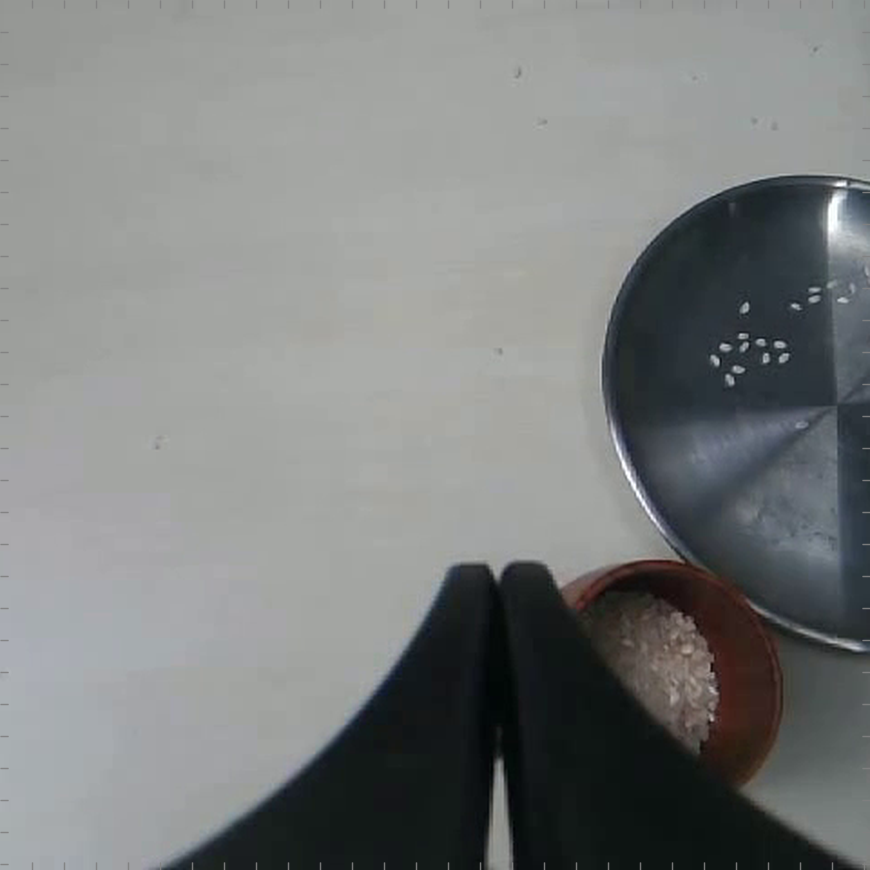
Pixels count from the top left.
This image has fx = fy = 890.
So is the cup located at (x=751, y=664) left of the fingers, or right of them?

Right.

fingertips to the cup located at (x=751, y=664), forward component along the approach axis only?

Approximately 13cm.

